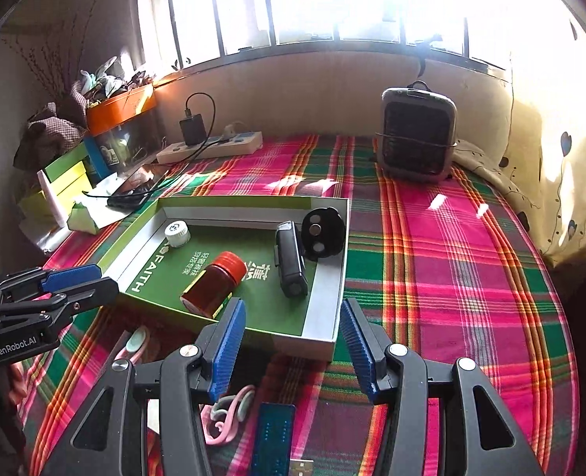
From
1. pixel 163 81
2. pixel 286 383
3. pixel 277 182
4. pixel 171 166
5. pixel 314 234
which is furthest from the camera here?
pixel 163 81

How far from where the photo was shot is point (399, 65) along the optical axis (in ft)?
1.183

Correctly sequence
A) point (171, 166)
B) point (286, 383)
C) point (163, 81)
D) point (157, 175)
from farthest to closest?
point (163, 81)
point (171, 166)
point (157, 175)
point (286, 383)

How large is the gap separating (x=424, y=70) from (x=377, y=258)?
42.2cm

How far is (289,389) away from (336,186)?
25.2cm

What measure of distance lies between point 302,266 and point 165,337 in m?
0.130

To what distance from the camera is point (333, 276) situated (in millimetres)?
204

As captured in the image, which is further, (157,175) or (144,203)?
(157,175)

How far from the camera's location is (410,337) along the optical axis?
0.154 m

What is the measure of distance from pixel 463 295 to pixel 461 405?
16.1cm

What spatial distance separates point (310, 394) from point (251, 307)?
3.34 inches

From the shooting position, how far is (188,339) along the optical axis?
168mm

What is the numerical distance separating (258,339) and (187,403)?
0.095m

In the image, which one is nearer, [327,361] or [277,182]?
[327,361]

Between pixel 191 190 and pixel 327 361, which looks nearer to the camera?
pixel 327 361

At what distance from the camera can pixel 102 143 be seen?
49.0 centimetres

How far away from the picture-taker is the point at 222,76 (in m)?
0.482

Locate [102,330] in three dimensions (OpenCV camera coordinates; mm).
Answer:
(-192, 92, 173)

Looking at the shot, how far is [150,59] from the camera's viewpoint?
1.608 ft

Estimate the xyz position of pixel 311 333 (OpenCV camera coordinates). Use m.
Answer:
(0.014, 0.069, 0.165)

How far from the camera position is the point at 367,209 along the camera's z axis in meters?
0.278

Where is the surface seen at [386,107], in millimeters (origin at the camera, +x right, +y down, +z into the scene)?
(129, -181, 283)

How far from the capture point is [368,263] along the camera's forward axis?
0.701 feet
